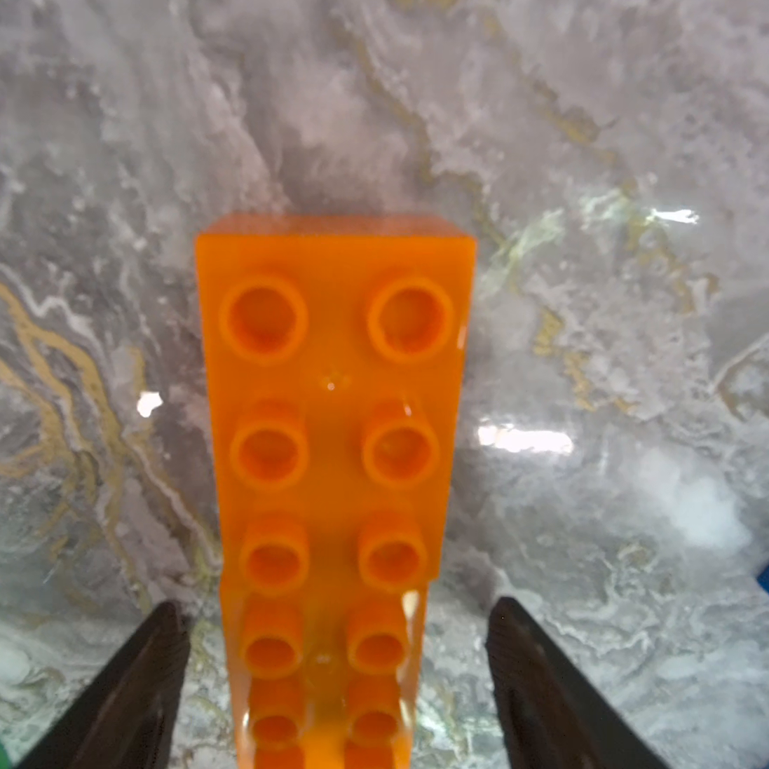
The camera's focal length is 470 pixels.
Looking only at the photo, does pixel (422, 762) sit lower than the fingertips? yes
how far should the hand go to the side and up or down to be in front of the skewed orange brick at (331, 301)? 0.00 m to the left and 0.07 m up
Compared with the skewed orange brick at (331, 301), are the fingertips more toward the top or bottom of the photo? bottom
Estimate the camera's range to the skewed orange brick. 0.05 m
